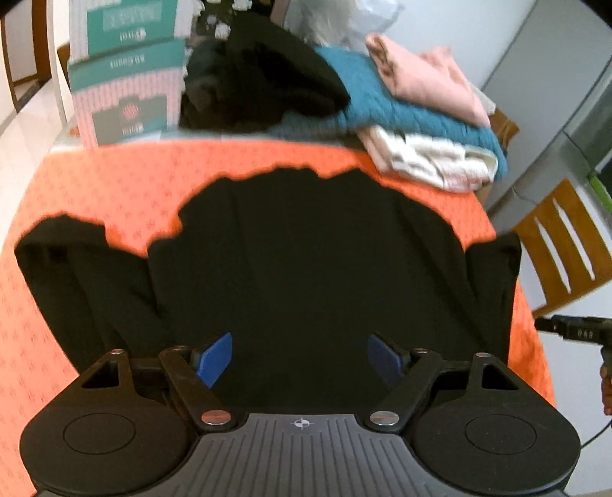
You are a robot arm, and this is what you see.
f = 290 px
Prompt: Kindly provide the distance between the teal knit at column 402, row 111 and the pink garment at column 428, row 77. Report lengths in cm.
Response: 8.0 cm

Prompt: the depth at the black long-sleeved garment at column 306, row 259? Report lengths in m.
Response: 0.292 m

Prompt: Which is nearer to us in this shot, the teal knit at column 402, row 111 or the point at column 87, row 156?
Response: the point at column 87, row 156

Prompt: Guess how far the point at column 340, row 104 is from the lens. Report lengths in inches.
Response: 13.9 in

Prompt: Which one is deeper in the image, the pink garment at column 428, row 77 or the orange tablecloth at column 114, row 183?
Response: the pink garment

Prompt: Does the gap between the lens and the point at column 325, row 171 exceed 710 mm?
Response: no

